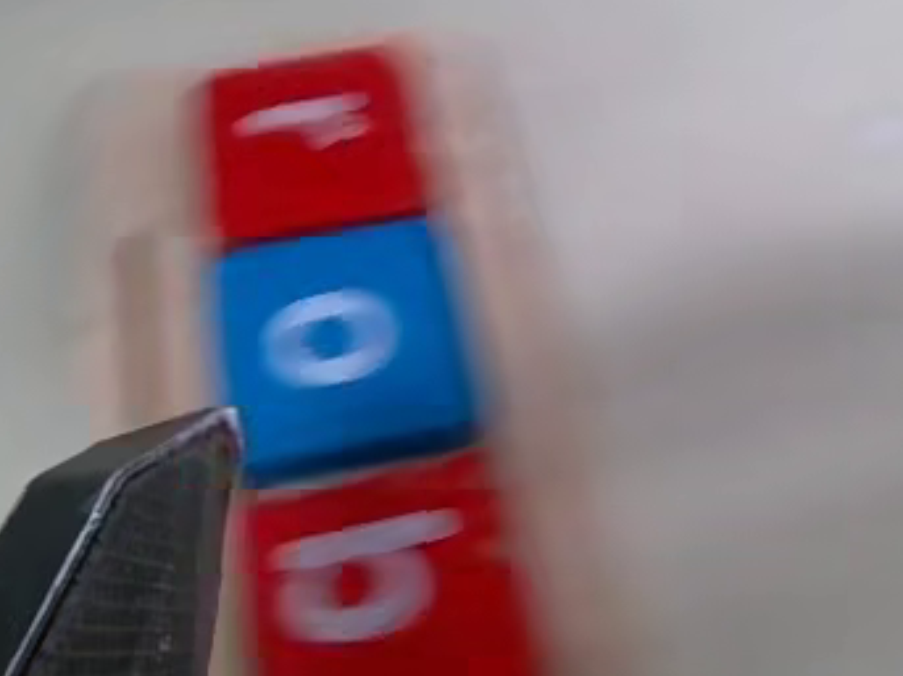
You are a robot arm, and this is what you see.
distance camera the blue block at <343, 364>
A) 13cm
B) 25cm
A) 13cm
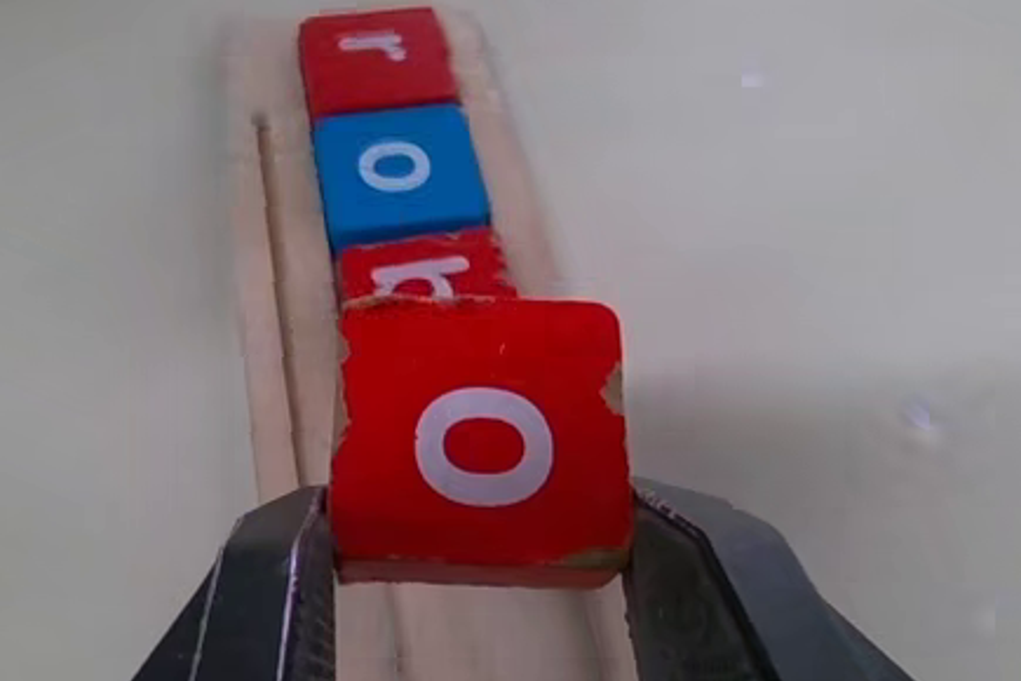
distance camera the red block at <479, 459>
A) 9cm
B) 16cm
A) 9cm
